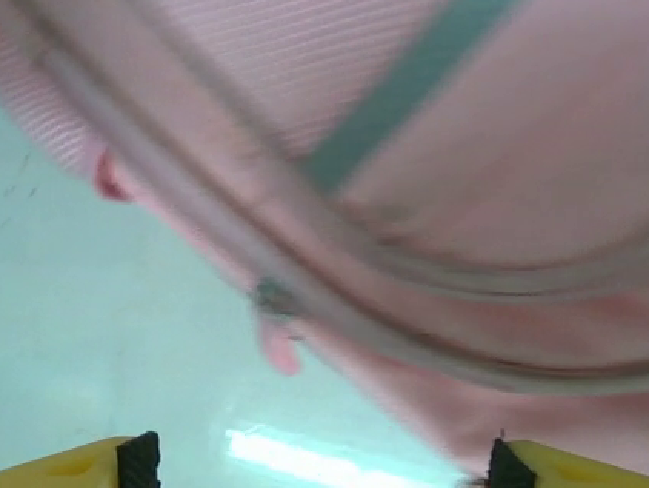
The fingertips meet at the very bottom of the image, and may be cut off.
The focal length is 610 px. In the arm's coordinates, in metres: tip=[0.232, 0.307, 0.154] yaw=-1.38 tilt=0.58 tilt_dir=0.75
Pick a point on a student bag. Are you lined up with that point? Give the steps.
Student bag: at (519, 116)
Where the gripper would land: (397, 397)
Offset right in the picture ≈ 0.028 m
Offset up in the picture ≈ 0.062 m
Picture right, in the arm's axes = (cos(yaw), sin(yaw)) = (cos(-1.38), sin(-1.38)) = (0.190, -0.982)
Picture up, in the arm's axes = (-sin(yaw), cos(yaw)) = (0.982, 0.190)
Move = offset right × picture right + offset up × picture up = 0.028 × (0.190, -0.982) + 0.062 × (0.982, 0.190) = (0.066, -0.016) m
Goal = tip + move = (0.232, 0.307) + (0.066, -0.016) = (0.298, 0.291) m
Length of the move = √(0.066² + (-0.016)²) = 0.068 m
Lined up (within 0.02 m)? 0.068 ≥ 0.02, so no
